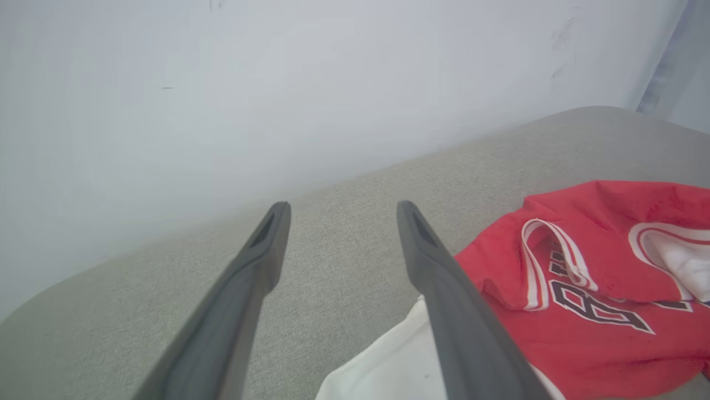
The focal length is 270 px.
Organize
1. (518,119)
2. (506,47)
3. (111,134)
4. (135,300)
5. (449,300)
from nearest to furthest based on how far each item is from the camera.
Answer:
(449,300)
(135,300)
(111,134)
(506,47)
(518,119)

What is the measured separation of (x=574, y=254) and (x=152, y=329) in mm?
385

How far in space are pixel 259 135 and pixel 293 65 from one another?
0.13 metres

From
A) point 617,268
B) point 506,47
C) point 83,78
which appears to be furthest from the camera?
point 506,47

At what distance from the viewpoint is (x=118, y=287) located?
307 millimetres

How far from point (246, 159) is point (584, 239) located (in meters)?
0.49

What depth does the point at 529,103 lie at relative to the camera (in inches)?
27.13

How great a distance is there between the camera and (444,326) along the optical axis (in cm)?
6.4

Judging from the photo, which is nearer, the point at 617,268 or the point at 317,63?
the point at 617,268

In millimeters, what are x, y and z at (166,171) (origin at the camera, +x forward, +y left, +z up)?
(455, 317, 35)

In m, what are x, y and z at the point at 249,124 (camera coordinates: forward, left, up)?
(0.464, 0.178, 0.117)

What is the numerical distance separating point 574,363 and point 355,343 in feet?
0.50

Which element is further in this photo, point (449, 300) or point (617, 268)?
point (617, 268)

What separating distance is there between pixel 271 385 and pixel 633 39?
116.1 cm

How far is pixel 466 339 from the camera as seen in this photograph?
0.189ft

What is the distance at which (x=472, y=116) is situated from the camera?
641mm

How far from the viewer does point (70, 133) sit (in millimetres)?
376

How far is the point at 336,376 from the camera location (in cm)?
20.1

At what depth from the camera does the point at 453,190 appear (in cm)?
36.0

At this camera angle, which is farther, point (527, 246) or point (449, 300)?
point (527, 246)

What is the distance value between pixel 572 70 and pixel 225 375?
0.95 m

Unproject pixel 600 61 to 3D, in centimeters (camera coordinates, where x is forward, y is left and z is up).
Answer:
(71.5, -68.3, 36.1)

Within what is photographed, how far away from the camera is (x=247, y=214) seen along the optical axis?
40.0 cm
